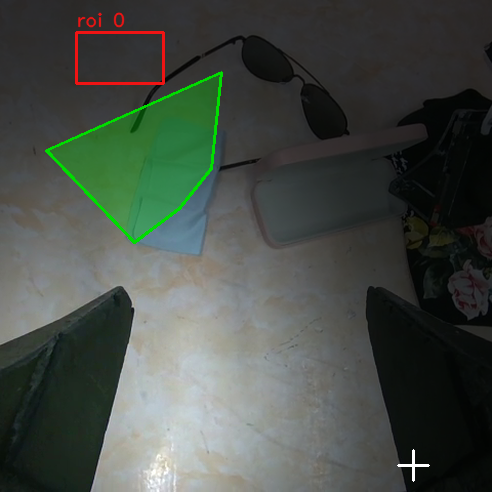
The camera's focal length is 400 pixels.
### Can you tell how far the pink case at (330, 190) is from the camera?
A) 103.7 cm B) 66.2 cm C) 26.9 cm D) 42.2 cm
D)

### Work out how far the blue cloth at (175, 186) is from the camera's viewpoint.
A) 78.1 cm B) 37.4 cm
B)

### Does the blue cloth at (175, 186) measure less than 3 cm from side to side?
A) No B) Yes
A)

